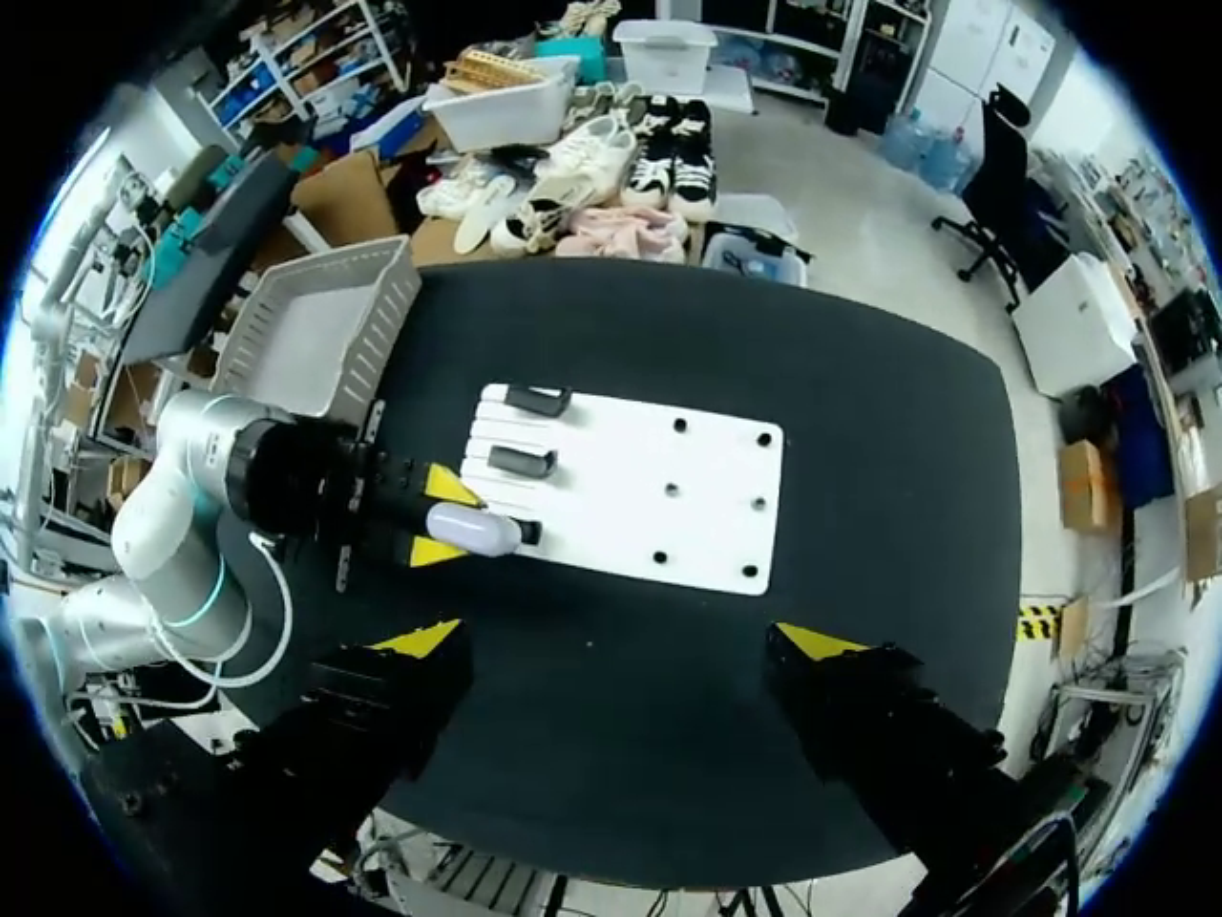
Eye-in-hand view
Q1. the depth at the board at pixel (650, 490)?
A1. 35.7 centimeters

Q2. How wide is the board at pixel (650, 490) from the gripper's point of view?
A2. 15.8 centimeters

